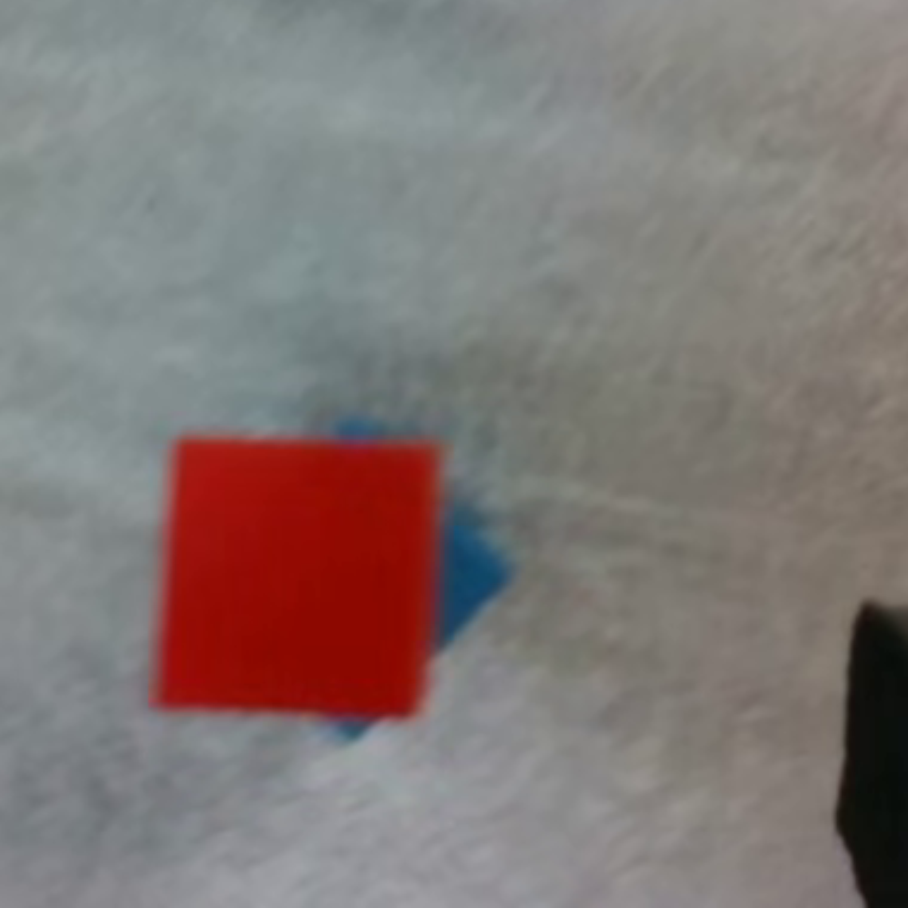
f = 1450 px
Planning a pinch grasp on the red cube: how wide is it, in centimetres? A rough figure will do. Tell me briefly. Just about 4 centimetres.
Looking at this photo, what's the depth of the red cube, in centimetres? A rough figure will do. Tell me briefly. 21 centimetres, roughly.
